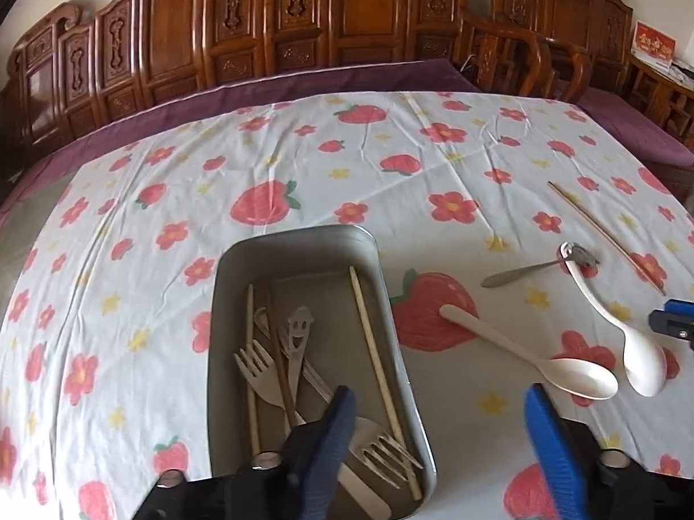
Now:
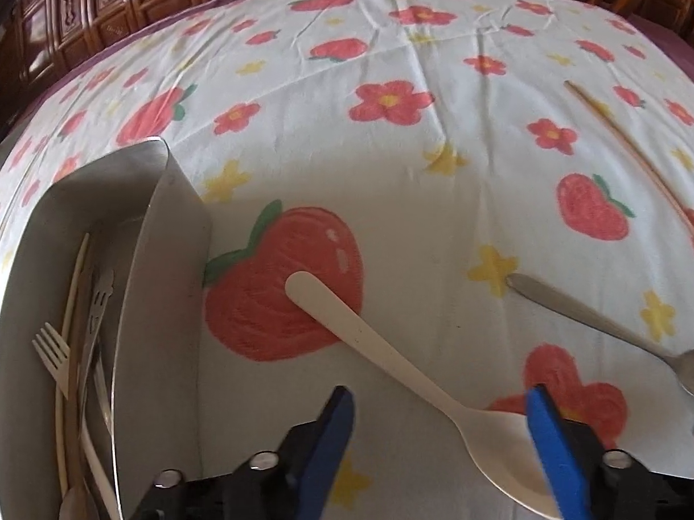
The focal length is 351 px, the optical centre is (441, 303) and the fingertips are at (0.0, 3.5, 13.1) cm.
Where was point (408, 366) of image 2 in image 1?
[513, 344]
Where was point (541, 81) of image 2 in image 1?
[533, 184]
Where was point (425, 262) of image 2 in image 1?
[504, 297]
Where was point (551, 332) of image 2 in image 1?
[570, 324]
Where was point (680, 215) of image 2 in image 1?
[626, 258]
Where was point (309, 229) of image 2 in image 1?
[438, 284]
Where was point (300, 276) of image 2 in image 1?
[447, 307]
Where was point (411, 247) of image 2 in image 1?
[495, 290]
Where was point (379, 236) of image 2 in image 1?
[477, 286]
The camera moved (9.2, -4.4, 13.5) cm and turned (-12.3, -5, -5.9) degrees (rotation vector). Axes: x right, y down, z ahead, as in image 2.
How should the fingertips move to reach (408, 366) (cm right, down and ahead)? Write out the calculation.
Match in image 1: (513, 344)
Lens distortion: small
Without the rotation = (513, 344) rotated by (12.3, 5, 5.9) degrees = (544, 277)
Disparity in x = 544 - 408 = 136 px
Pixels from centre = 544 - 441 = 103 px
Depth = (focal length * move right - pixels from centre * move ahead) / disparity = (351 * 9.2 - 103 * 13.5) / 136 = (3229.2 - 1390.5) / 136 = 1838.7 / 136 = 13.5 cm
Right of the camera = (x - centre x) * depth / focal length = (408 - 441) * 13.5 / 351 = -1.3 cm
Down from the camera = (y - centre y) * depth / focal length = (366 - 303) * 13.5 / 351 = 2.4 cm
From the fingertips = (right, down, depth) - fingertips = (-1.3, 2.4, 13.5) - (0.0, 3.5, 13.1) = (-1.3, -1.1, 0.4) cm
If I closed now, would that point be between the fingertips? maybe
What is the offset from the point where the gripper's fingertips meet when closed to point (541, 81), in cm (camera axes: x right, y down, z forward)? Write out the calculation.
Match in image 1: (533, 184)
Lens distortion: too large to triangulate
Depth by eye ≈ 23.6 cm
Right of the camera ≈ 8.1 cm
Down from the camera ≈ -18.2 cm
From the fingertips = (right, down, depth) - fingertips = (8.1, -18.2, 23.6) - (0.0, 3.5, 13.1) = (8.1, -21.7, 10.5) cm
If I closed now, would that point be between the fingertips? no
